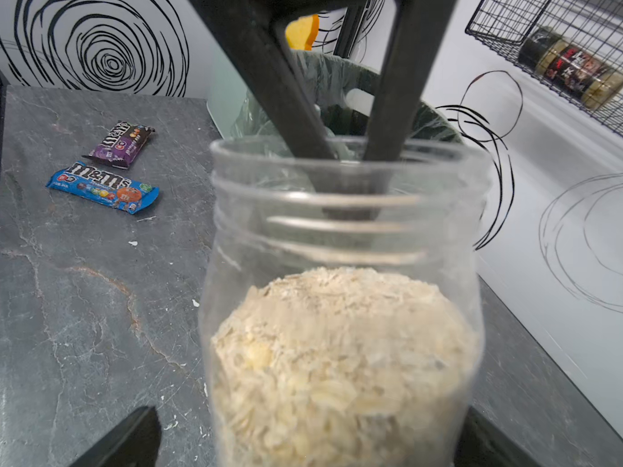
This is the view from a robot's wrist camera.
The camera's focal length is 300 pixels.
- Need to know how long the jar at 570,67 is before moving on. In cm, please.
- 11.1 centimeters.
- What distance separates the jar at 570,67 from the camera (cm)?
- 33.3 centimeters.
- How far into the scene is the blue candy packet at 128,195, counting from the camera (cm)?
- 42.3 centimeters.
